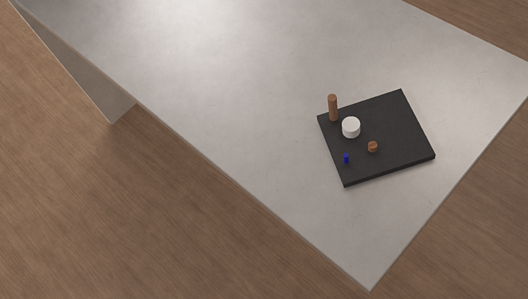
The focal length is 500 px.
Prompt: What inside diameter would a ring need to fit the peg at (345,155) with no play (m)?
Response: 0.01

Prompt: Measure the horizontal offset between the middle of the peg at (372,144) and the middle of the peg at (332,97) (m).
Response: 0.10

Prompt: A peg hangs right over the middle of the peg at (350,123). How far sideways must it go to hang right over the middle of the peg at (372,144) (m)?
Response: 0.05

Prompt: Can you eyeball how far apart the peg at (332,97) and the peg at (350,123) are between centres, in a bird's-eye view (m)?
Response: 0.04

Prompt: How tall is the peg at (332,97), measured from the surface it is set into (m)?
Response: 0.07

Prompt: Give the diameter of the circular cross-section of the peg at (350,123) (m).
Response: 0.03

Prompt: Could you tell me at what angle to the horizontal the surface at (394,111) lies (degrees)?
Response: 0

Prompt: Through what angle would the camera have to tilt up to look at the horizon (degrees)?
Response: 60

